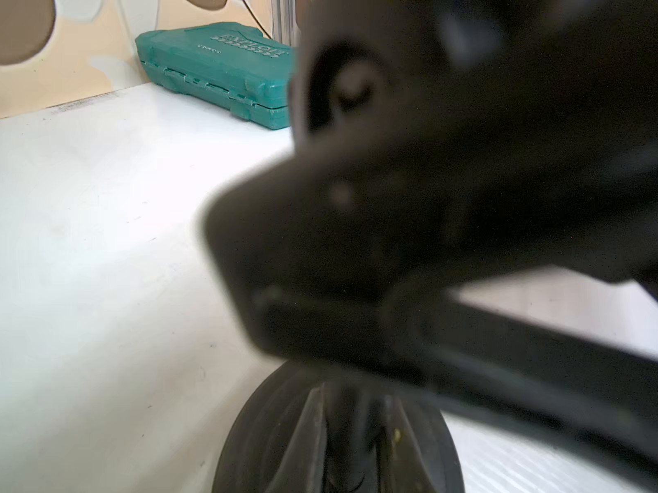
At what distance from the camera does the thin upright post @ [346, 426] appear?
I'd say 0.071 metres.
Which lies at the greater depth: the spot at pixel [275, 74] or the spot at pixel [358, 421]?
Probably the spot at pixel [275, 74].
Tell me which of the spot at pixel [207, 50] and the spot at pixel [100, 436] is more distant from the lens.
The more distant is the spot at pixel [207, 50].
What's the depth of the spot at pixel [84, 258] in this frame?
0.211 metres.
